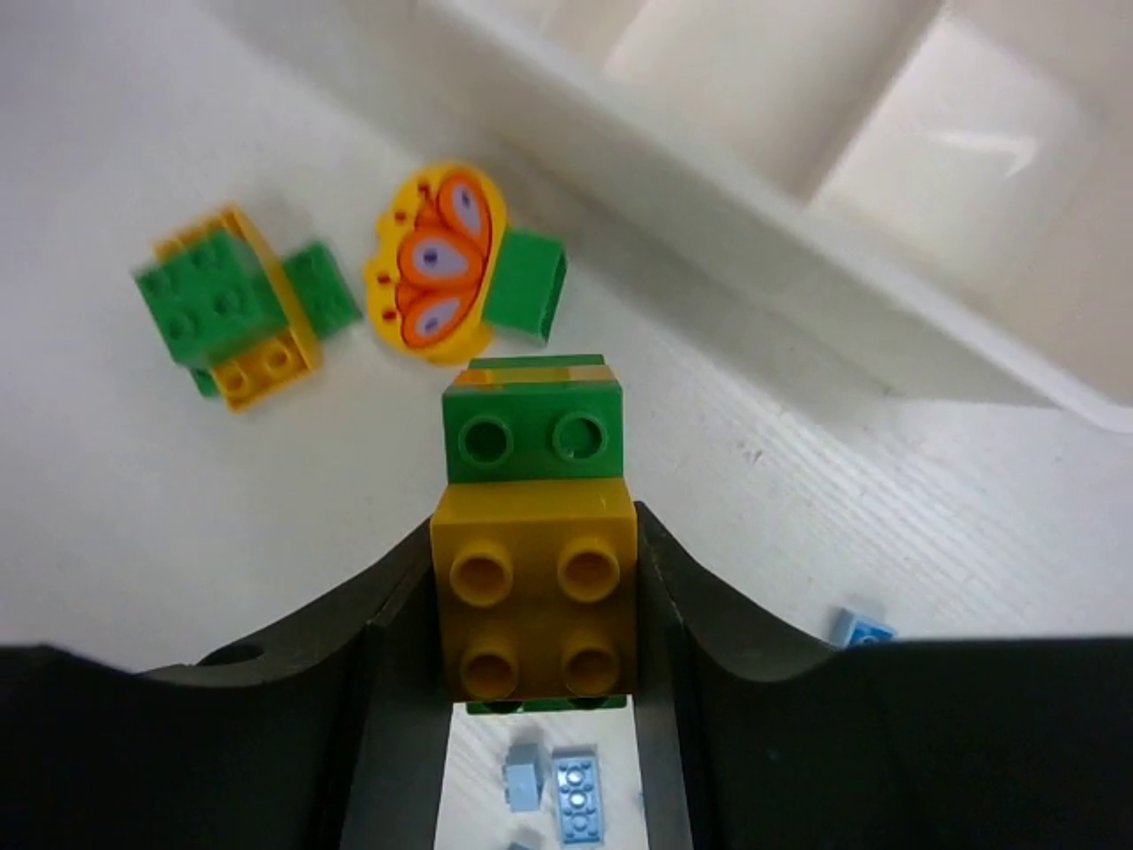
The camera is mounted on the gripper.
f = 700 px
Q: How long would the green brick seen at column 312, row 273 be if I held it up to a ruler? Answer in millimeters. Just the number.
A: 30
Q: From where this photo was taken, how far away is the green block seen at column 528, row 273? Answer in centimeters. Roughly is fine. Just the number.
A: 22
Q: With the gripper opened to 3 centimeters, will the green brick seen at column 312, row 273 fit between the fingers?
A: Yes.
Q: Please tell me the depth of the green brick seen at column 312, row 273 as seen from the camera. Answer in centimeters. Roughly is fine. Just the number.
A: 24
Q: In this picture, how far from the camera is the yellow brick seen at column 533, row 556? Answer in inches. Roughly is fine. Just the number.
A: 4
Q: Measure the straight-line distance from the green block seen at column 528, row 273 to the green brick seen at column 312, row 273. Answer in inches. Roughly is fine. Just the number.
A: 3
